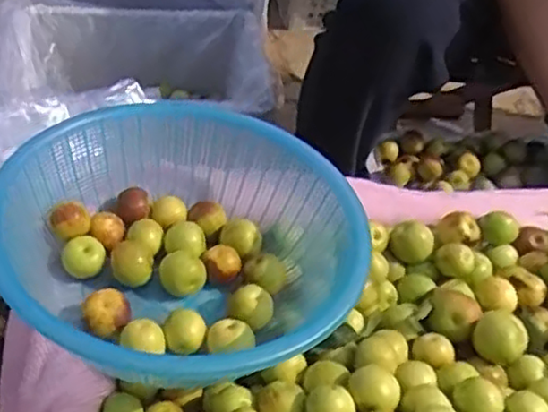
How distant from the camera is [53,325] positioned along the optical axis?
0.399 metres

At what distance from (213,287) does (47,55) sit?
0.675 m

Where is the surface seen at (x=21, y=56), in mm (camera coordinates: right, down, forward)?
(-404, -239, 1047)

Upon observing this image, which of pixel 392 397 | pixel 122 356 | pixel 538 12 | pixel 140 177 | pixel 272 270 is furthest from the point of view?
pixel 538 12

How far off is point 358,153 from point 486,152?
217 mm

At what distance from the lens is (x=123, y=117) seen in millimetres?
573

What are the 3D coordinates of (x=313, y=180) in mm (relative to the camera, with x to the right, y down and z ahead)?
(32, -21, 578)

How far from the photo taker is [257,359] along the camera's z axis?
42.0 centimetres

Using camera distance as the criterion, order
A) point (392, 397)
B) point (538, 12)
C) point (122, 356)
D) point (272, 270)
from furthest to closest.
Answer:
point (538, 12) > point (272, 270) > point (392, 397) > point (122, 356)

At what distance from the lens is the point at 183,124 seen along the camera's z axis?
59.4 centimetres

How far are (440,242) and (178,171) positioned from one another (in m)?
0.251

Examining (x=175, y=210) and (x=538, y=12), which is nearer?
(x=175, y=210)

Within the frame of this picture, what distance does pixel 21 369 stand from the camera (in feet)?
1.622

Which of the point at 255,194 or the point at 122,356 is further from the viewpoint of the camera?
the point at 255,194

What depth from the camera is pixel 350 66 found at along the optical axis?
0.848m

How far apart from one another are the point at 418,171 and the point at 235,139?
0.422 meters

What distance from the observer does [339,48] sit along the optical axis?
84.1cm

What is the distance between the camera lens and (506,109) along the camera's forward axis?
1.525m

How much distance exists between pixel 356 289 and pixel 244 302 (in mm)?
98

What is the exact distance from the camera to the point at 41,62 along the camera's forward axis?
41.47 inches

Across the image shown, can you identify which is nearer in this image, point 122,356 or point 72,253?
point 122,356

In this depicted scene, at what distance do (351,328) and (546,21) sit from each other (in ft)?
1.861

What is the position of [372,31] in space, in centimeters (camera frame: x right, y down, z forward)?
(11.1, -20.0, 81.7)
